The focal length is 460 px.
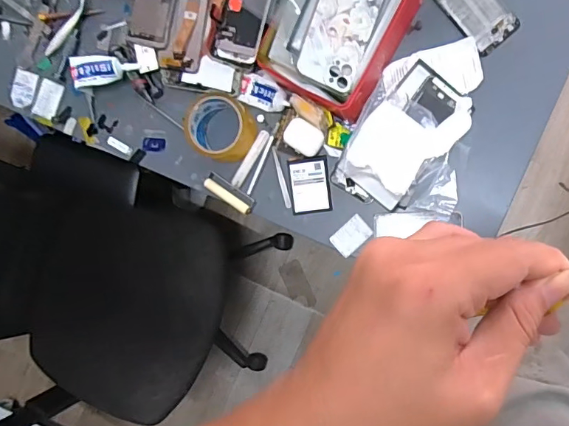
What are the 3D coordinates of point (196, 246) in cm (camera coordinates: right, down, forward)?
(-19.4, 8.7, 113.4)

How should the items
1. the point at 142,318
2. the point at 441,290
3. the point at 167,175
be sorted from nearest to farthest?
the point at 441,290 → the point at 167,175 → the point at 142,318

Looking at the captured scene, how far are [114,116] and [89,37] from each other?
127mm

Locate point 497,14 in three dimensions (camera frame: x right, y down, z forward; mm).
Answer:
(309, -284, 657)

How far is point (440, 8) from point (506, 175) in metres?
0.262

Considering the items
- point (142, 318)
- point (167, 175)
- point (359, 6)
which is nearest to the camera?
point (359, 6)

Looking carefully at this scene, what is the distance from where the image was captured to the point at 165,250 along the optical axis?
3.833ft

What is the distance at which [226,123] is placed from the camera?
0.787 m

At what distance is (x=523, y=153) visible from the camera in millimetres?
630

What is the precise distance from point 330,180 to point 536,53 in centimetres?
34.9

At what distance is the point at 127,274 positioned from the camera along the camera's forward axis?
120.8cm

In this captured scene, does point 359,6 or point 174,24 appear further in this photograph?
point 174,24

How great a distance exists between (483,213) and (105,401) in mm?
1011

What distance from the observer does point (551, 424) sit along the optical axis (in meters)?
0.264

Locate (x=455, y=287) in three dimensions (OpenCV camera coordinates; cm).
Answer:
(6.3, 2.7, 15.6)

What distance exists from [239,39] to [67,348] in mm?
908

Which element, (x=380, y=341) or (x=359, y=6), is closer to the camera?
(x=380, y=341)

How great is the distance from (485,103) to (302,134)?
275mm

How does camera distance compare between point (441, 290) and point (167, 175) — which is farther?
point (167, 175)

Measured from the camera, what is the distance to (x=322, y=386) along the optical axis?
0.182 metres

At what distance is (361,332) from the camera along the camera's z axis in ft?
0.551

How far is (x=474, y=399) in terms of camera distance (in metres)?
0.156

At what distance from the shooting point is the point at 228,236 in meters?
1.509
